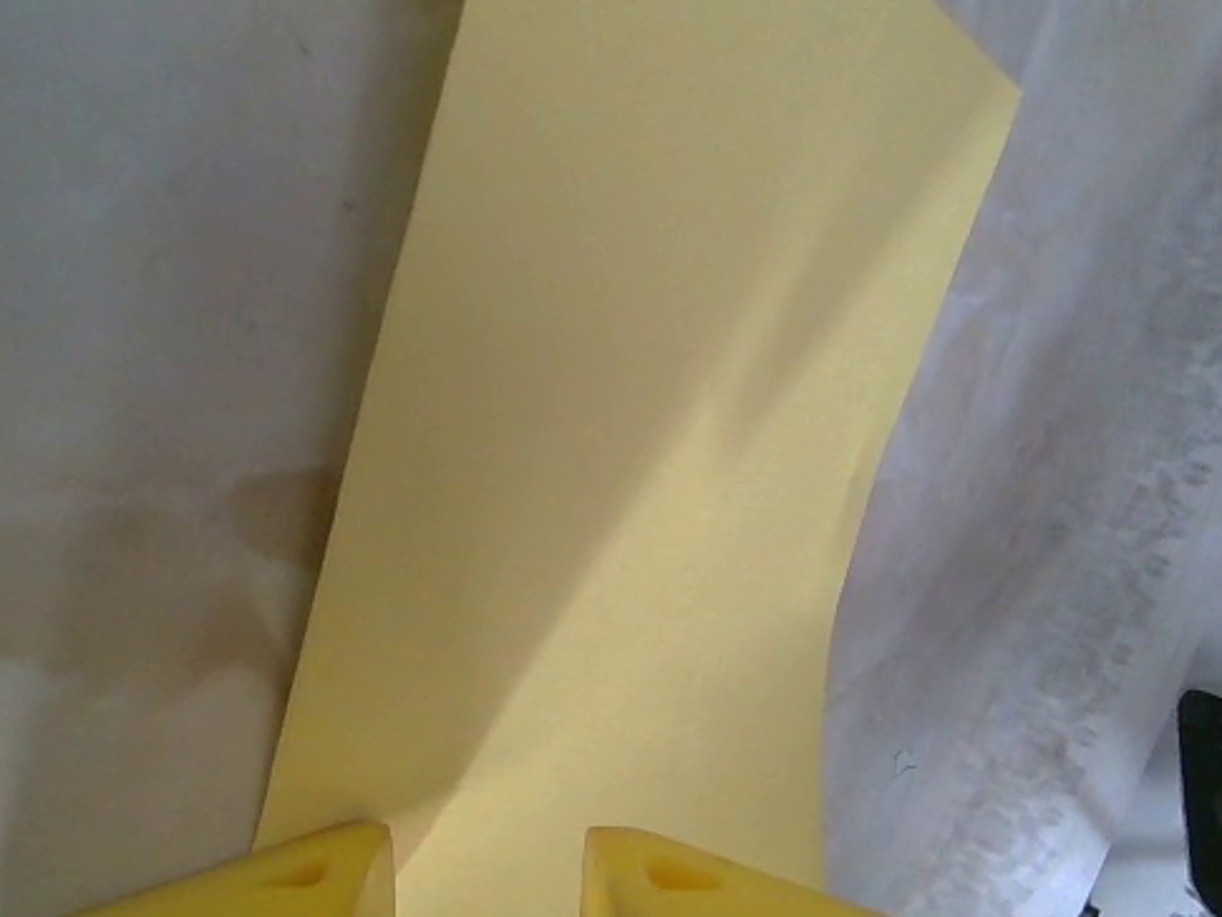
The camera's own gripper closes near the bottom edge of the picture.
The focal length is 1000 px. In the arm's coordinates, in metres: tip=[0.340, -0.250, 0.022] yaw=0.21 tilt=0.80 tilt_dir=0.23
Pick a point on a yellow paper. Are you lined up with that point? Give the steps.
Yellow paper: pixel (714, 152)
Going straight down, the gripper lands at: (443, 842)
Gap right in the picture ≈ 0.034 m
Gap up in the picture ≈ 0.062 m
Picture right, in the arm's axes = (cos(yaw), sin(yaw)) = (cos(0.21), sin(0.21)) = (0.978, 0.208)
Picture up, in the arm's axes = (-sin(yaw), cos(yaw)) = (-0.208, 0.978)
Move = gap right × picture right + gap up × picture up = 0.034 × (0.978, 0.208) + 0.062 × (-0.208, 0.978) = (0.020, 0.068) m
Target = tip + move = (0.340, -0.250) + (0.020, 0.068) = (0.360, -0.182) m
Distance to move = √(0.020² + 0.068²) = 0.071 m
Lined up (within 0.02 m)? 0.071 ≥ 0.02, so no
